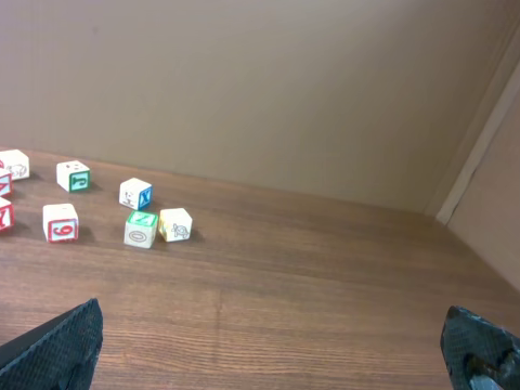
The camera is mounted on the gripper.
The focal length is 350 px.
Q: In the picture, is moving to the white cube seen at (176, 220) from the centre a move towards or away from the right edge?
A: away from
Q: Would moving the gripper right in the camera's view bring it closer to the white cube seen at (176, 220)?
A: no
